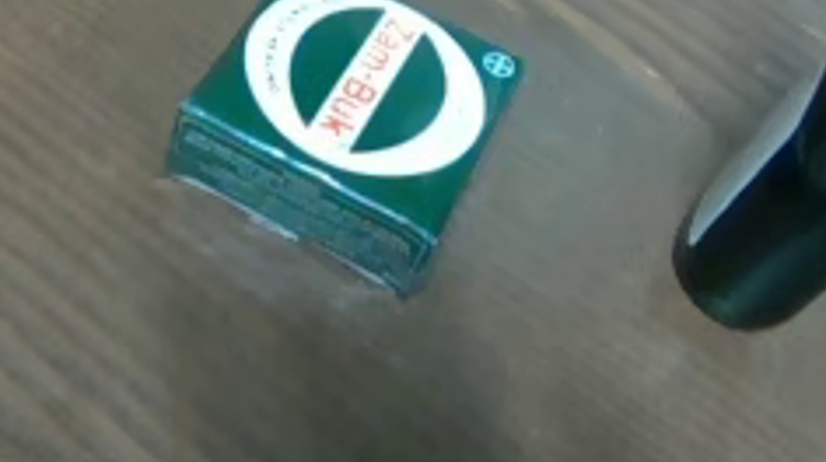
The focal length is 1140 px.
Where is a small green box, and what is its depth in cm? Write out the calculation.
Location: (351, 99)
Opposite edges: (225, 52), (468, 178)
Apparent size = sqrt((468 - 225)^2 + (178 - 52)^2) = 274 px
Actual size ≈ 6.0 cm
Depth = focal length * actual size / apparent size = 1140 * 6.0 / 274 = 25.0 cm
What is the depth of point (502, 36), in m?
0.32
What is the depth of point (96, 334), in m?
0.23
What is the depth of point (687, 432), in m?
0.26
